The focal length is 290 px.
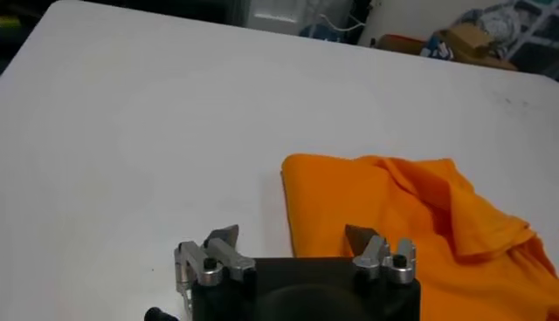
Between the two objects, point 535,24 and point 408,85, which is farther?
point 535,24

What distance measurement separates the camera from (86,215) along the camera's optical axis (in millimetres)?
226

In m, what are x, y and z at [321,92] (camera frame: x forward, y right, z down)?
(0.444, 0.062, -0.108)

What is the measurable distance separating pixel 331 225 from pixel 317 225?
0.013 m

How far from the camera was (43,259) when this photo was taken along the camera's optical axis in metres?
0.199

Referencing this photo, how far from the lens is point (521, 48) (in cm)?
218.0

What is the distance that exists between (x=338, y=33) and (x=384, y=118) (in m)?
1.578

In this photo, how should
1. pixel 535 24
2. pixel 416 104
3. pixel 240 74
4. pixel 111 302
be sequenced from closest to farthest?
pixel 111 302 → pixel 240 74 → pixel 416 104 → pixel 535 24

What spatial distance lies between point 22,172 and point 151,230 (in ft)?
0.395

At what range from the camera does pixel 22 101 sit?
0.286 metres

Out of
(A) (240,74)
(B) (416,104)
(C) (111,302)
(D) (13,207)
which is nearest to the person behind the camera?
(C) (111,302)

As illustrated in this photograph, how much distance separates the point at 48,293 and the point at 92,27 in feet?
1.219

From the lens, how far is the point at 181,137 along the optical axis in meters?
0.308

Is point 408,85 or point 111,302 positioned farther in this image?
point 408,85

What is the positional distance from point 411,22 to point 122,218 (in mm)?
2459

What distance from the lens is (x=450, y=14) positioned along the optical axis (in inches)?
85.13

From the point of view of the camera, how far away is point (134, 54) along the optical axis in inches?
15.18

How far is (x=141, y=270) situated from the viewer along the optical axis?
210 millimetres

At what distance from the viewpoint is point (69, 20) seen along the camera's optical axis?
399 mm

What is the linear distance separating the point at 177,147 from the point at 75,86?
14.2 cm

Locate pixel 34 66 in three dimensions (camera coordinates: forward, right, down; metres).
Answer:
(0.322, -0.281, -0.109)

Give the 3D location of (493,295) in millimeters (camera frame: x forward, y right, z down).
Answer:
(250, 186, 116)

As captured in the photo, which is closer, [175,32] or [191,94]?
[191,94]
